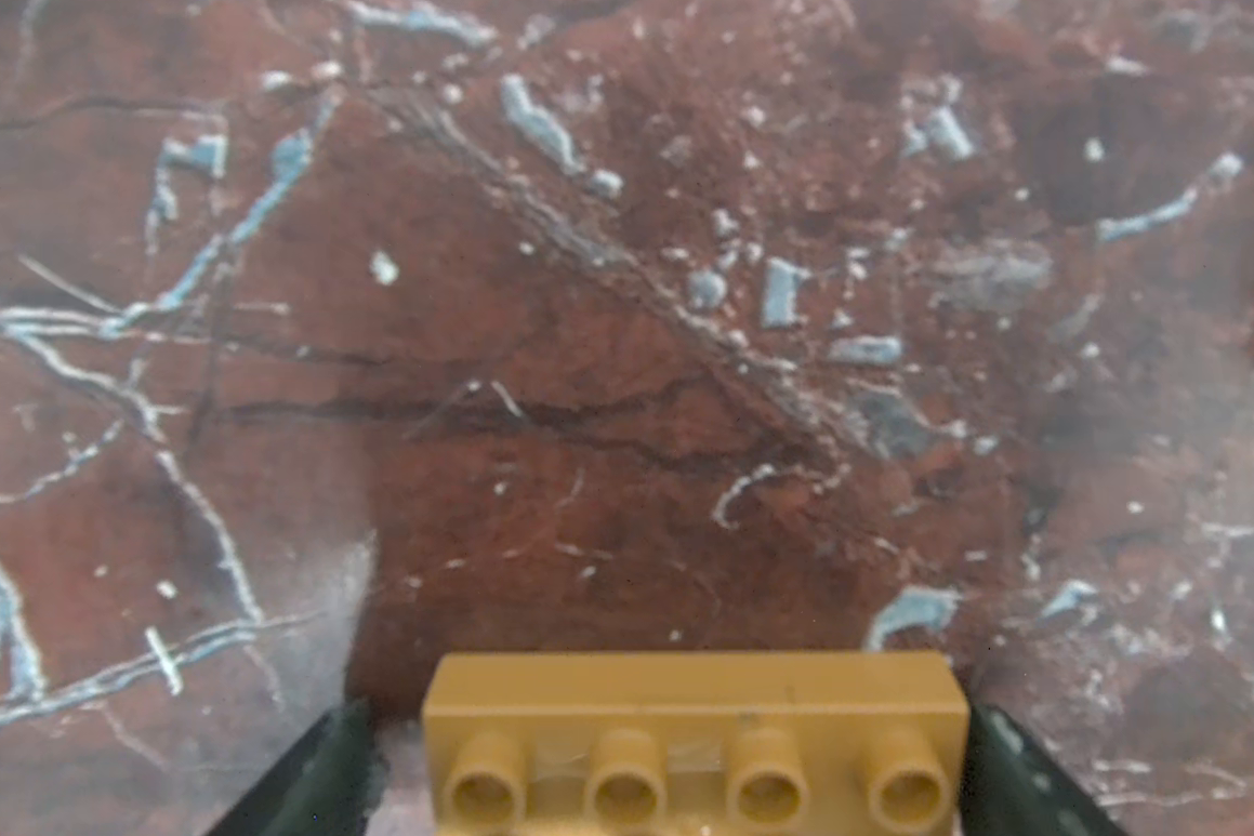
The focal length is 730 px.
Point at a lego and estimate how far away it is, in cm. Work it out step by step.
Location: (650, 791)
Endpoints: (433, 803), (955, 799)
Size in the image = sqrt((955 - 433)**2 + (803 - 799)**2) = 522 px
Physical size ~ 6.0 cm
Distance = focal length * physical size / size in the image = 730 * 6.0 / 522 = 8.4 cm
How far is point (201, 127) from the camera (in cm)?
7.8
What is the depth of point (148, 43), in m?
0.076
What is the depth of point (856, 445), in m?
0.087
